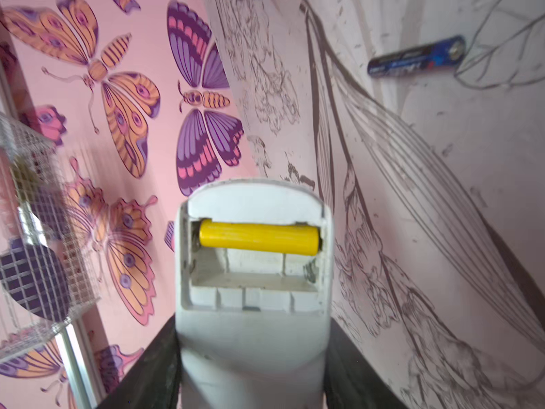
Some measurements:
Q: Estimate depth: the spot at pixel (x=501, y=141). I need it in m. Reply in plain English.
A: The range from the camera to the spot at pixel (x=501, y=141) is 0.098m.
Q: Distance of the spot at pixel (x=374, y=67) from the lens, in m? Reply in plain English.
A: Measured from the camera, the spot at pixel (x=374, y=67) is 0.126m away.
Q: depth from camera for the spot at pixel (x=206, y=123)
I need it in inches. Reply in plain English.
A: Along the camera's viewing axis, the spot at pixel (x=206, y=123) is 18.2in out.
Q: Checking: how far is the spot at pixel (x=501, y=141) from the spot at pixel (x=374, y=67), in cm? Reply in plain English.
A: Between the spot at pixel (x=501, y=141) and the spot at pixel (x=374, y=67), the distance is 6.4cm.
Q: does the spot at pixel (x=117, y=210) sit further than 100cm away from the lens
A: No
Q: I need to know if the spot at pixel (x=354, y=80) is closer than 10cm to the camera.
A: No
